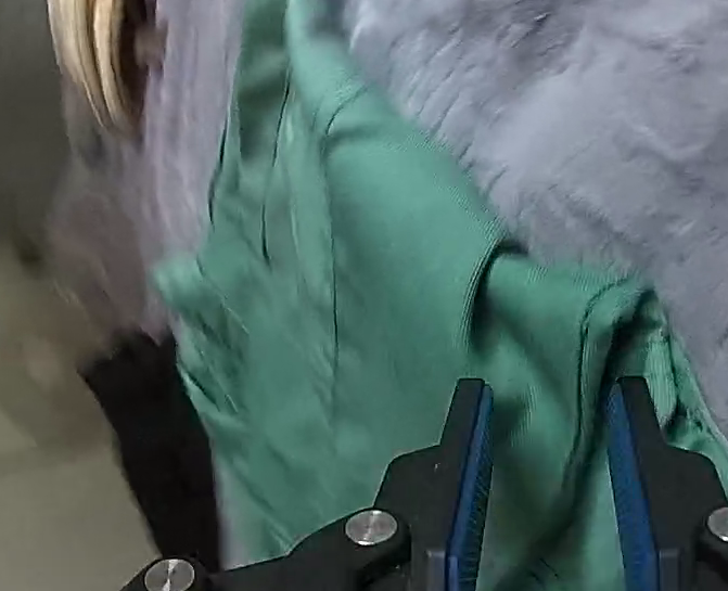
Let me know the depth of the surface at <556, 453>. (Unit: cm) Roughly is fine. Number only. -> 13
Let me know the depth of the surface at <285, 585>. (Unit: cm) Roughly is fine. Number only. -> 8
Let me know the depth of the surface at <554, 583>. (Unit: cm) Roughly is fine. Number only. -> 15
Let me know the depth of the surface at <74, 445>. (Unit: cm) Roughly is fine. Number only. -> 222
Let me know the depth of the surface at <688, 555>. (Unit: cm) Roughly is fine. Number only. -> 7
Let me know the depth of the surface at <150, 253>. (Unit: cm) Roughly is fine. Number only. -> 82
